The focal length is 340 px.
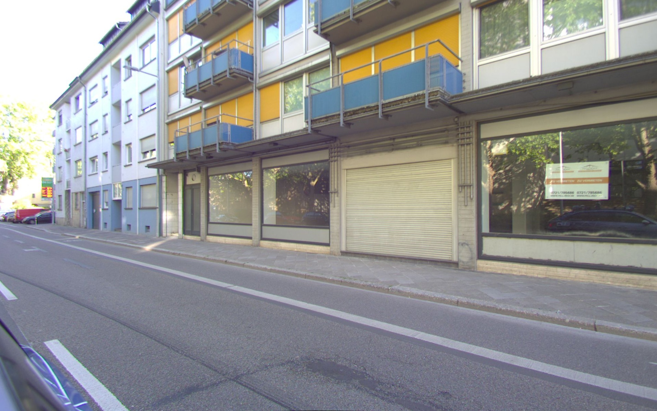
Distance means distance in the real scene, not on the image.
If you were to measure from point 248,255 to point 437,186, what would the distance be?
20.8ft

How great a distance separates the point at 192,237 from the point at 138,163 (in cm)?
789

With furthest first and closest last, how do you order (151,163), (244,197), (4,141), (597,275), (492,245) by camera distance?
(4,141) > (151,163) > (244,197) > (492,245) > (597,275)

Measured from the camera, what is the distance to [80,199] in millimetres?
30422

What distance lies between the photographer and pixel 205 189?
15.8 metres

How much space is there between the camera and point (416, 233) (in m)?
8.86

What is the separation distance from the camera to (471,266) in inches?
310

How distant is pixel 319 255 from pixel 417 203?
3634mm

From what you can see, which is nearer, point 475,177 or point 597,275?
point 597,275

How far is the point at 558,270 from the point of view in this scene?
6.84 meters

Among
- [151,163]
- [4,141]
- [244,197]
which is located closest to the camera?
[244,197]

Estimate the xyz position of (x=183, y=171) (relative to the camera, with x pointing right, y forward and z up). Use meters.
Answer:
(-7.05, 17.25, 1.60)

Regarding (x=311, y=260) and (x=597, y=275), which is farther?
(x=311, y=260)

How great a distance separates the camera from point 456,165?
8.16 metres

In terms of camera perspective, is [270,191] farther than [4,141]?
No

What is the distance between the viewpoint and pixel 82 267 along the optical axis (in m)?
9.67

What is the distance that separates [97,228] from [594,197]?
105ft

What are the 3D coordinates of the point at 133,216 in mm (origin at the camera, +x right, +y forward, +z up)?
(-11989, 21559, -750)

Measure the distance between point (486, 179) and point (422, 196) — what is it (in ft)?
5.01

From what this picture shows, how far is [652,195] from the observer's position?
1598 centimetres

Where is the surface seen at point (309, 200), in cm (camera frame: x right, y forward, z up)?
(-87, 2086, 23)

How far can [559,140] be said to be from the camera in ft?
25.8

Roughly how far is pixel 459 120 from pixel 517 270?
11.5 feet
